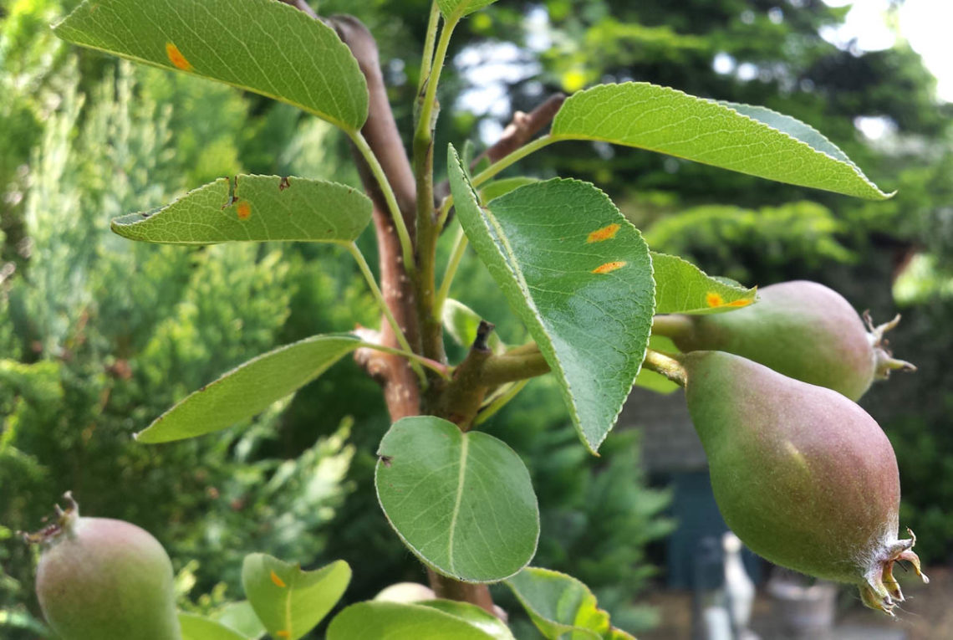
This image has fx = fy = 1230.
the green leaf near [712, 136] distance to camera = 0.28 m
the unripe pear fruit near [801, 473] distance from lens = 0.24 m
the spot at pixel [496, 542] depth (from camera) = 0.27 m
